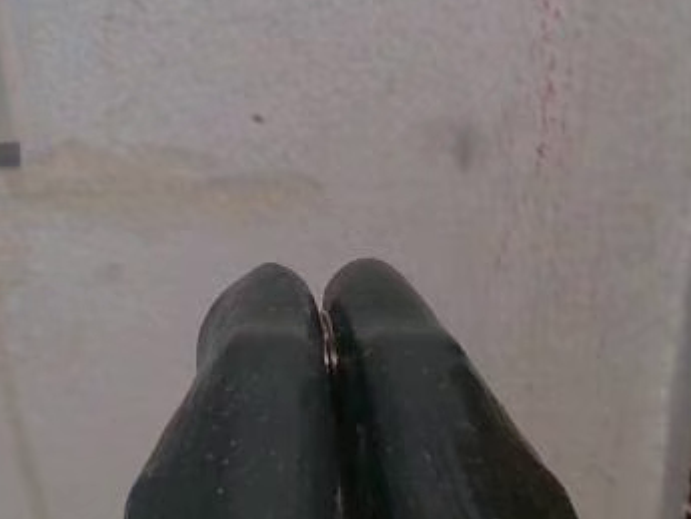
- How far is the point at (603, 311) to the point at (339, 319), in m? Digits only.
= 0.284
- Give me the depth of the point at (181, 141). In m, please. Digits only.
= 0.325
- farther from camera: the point at (377, 127) than the point at (383, 329)?
= yes
- Work out how far the point at (353, 223) is from the camera's viewpoint. In m, please. Digits only.
= 0.338
- What is the direct line distance between the point at (353, 223) and the point at (377, 127), in m? Digits only.
= 0.042
- Say the depth of the point at (595, 277). In m, please. Digits only.
= 0.343
